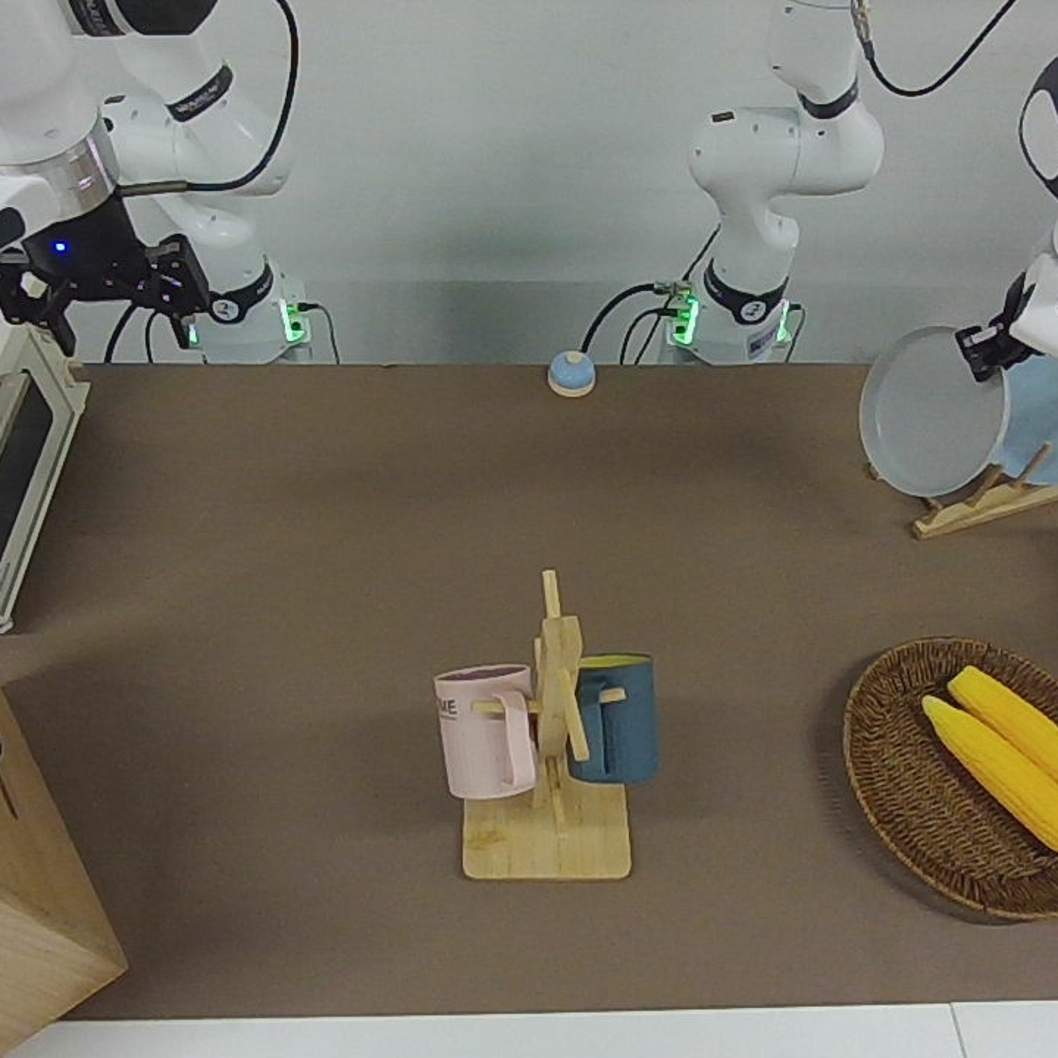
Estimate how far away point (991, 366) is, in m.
0.896
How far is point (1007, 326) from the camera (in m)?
0.825
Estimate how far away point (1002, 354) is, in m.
0.873
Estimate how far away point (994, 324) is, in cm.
84.0
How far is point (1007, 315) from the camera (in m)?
0.820
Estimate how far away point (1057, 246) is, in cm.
72.2
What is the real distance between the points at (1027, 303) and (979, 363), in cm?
14.9
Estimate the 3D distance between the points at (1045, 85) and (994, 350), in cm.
26.8
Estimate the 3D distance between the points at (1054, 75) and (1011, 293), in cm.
19.1
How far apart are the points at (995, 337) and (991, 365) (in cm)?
6.4
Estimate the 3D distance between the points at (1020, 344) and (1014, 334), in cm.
11.5
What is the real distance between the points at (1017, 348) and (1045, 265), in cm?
12.8
